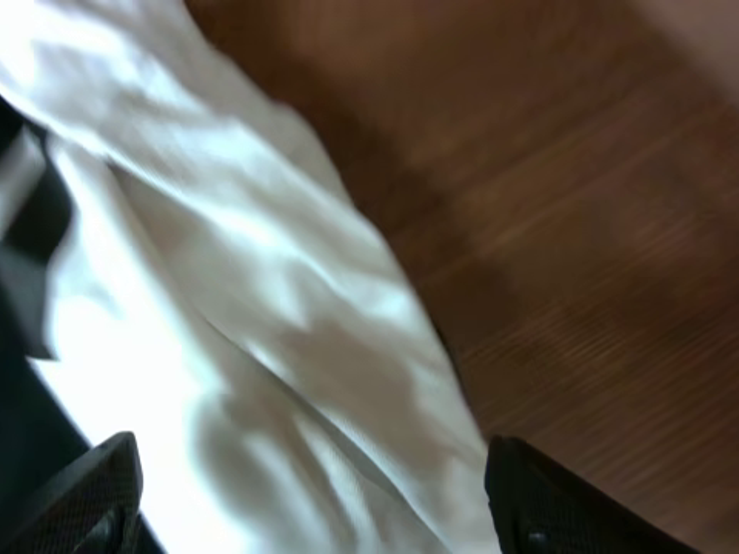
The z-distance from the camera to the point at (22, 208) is 0.130m.
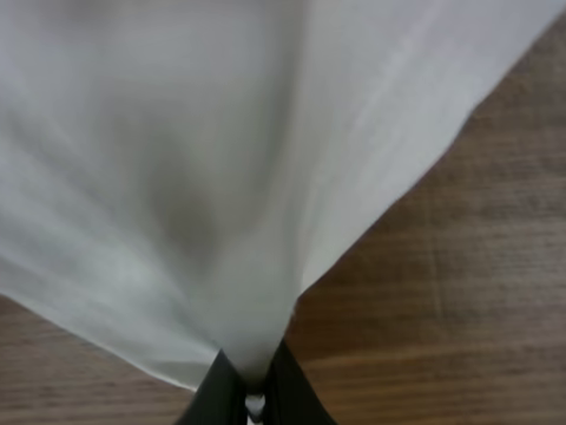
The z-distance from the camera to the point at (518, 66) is 0.070m.
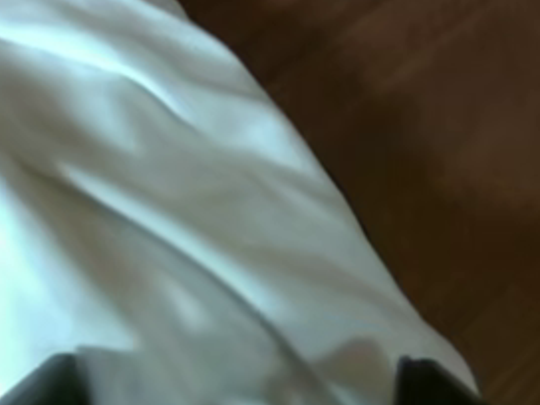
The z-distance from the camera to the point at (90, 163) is 0.113m.
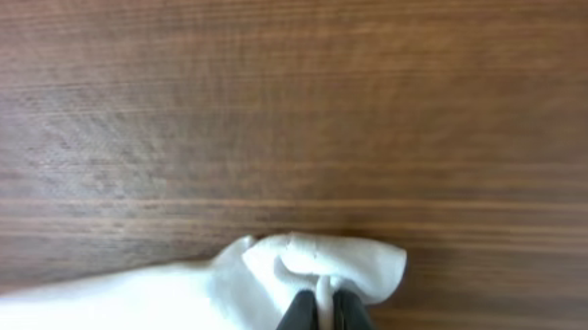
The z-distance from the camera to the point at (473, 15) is 0.101m.
